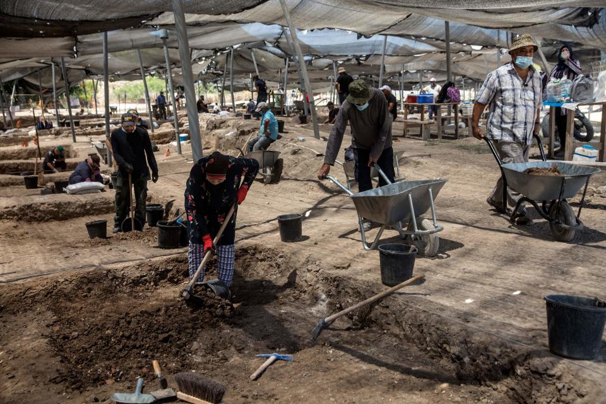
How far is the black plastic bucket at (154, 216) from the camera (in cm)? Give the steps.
Opposite edges: (154, 203), (154, 226)
Physical size ≈ 35.2 cm
Size in pixels = 226 − 203 = 23 px
Focal length ≈ 520 px
Depth = focal length × physical size / size in pixels = 520 × 35.2 / 23 = 795.8 cm
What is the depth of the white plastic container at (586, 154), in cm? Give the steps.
Opposite edges: (573, 153), (598, 153)
Physical size ≈ 33.6 cm
Size in pixels = 598 − 573 = 25 px
Depth = focal length × physical size / size in pixels = 520 × 33.6 / 25 = 698.9 cm
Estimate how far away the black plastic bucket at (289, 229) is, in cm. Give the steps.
Opposite edges: (290, 213), (290, 242)
Physical size ≈ 32.6 cm
Size in pixels = 242 − 213 = 29 px
Depth = focal length × physical size / size in pixels = 520 × 32.6 / 29 = 584.6 cm
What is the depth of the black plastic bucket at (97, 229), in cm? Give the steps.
Opposite edges: (85, 226), (106, 226)
Physical size ≈ 30.8 cm
Size in pixels = 106 − 85 = 21 px
Depth = focal length × physical size / size in pixels = 520 × 30.8 / 21 = 762.7 cm
